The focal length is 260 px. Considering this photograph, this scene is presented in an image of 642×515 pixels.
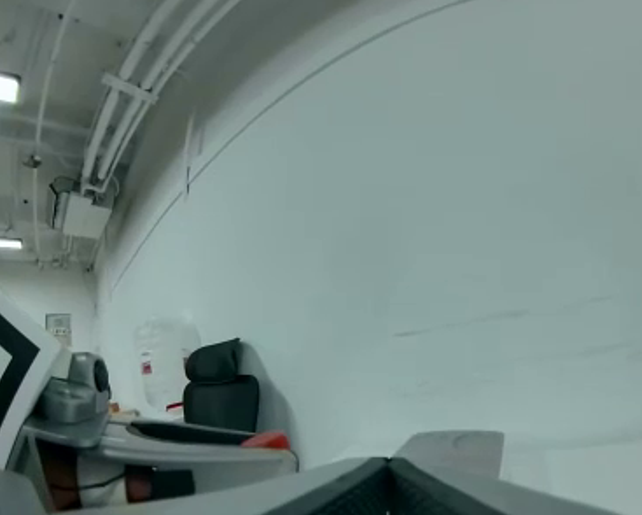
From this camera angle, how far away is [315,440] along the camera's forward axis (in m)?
0.746

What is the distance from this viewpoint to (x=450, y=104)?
668mm

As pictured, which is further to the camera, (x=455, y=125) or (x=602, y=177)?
(x=455, y=125)

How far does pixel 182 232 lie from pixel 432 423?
5.373ft

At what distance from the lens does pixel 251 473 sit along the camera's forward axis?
0.102 m

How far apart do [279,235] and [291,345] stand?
0.395 metres

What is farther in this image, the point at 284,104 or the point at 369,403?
the point at 284,104

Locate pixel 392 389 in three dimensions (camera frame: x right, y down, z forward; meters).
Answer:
(0.179, 0.342, 0.611)

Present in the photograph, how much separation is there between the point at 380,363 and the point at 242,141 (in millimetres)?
1208

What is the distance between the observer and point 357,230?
0.775 m

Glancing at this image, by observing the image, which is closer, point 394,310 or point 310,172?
point 394,310

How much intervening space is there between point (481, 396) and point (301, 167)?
927mm

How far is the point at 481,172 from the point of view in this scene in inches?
22.64

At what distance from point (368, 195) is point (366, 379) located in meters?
0.527

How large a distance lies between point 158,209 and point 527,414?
2.450 m

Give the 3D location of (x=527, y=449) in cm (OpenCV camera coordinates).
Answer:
(44.4, 41.1, 36.1)

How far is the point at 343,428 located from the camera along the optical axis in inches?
26.97

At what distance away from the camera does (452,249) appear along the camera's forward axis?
586 mm

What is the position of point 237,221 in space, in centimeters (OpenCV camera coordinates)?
(-36.6, -16.1, 120.3)

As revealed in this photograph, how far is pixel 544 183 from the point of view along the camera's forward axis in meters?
0.474

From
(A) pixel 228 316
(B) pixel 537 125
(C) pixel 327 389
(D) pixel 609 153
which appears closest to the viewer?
(D) pixel 609 153

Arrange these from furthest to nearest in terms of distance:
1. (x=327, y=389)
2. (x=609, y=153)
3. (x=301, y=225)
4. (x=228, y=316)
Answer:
(x=228, y=316)
(x=301, y=225)
(x=327, y=389)
(x=609, y=153)

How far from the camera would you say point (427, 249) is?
627 millimetres
